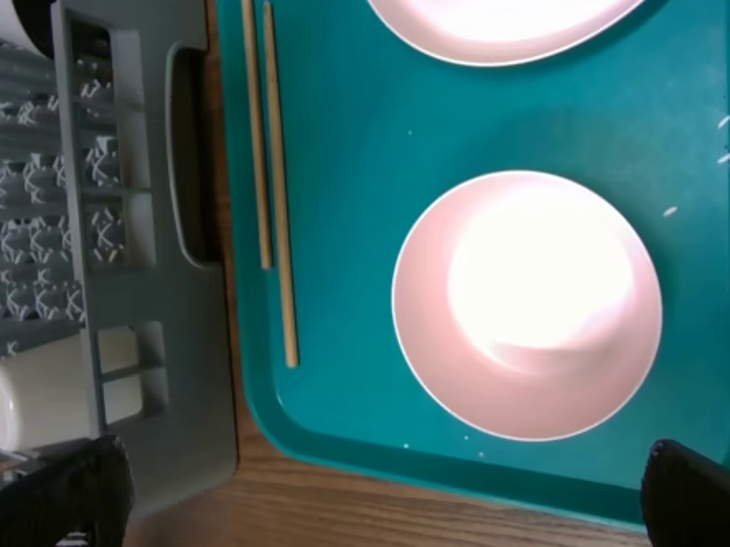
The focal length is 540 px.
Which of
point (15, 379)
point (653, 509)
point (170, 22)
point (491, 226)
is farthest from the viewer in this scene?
point (170, 22)

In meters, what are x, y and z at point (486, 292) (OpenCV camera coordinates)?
(0.065, 0.010, 0.280)

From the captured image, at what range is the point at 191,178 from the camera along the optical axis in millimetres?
386

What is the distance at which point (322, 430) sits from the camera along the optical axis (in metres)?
0.360

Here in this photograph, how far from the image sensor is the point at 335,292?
0.343 metres

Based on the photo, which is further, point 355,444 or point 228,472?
point 228,472

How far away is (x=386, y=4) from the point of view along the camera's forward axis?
0.943 ft

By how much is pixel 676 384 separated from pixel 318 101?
25.5 centimetres

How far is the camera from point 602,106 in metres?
0.249

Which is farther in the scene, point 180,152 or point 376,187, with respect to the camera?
point 180,152

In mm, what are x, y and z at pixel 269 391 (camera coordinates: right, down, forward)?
(-66, 82, 376)

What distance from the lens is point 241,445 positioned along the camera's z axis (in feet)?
1.330

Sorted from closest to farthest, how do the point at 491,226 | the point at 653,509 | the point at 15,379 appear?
the point at 653,509, the point at 491,226, the point at 15,379

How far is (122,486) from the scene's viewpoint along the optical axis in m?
0.096

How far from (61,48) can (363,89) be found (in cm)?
17.3

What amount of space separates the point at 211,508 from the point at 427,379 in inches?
10.50

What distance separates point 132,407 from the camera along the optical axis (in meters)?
0.347

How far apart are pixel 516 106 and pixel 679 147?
0.260 feet

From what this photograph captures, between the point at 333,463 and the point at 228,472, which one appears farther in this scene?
the point at 228,472

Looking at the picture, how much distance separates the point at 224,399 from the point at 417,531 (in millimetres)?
167

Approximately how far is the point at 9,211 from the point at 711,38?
0.561 m

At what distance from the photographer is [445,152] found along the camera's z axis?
0.294 m

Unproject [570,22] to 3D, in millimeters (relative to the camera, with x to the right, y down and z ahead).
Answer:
(98, -120, 249)
